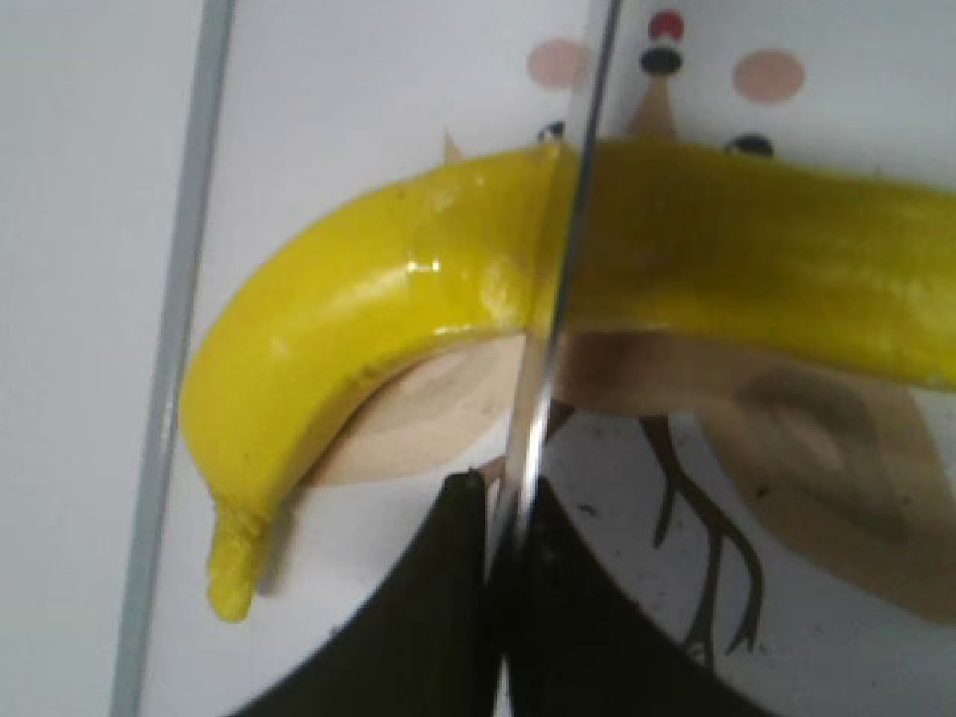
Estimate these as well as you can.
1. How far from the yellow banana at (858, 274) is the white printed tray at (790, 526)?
around 5.3 centimeters
